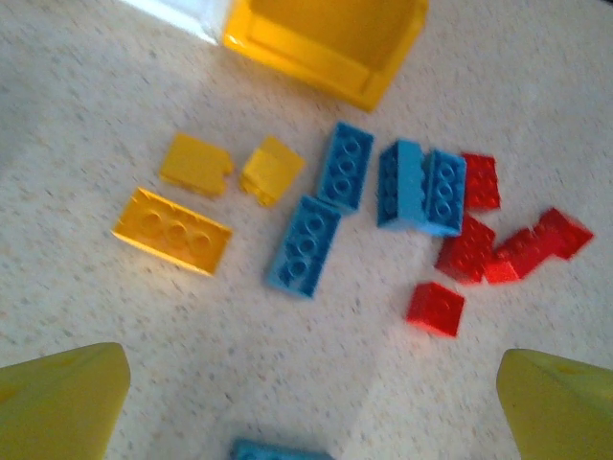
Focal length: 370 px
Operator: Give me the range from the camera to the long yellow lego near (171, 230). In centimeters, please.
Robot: ~22 centimeters
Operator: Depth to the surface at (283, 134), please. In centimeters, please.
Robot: ~28 centimeters
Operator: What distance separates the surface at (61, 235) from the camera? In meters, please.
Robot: ~0.22 meters
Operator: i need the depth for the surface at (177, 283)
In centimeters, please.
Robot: ~24 centimeters
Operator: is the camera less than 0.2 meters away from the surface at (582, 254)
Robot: nope
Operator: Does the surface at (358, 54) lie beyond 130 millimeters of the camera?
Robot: yep
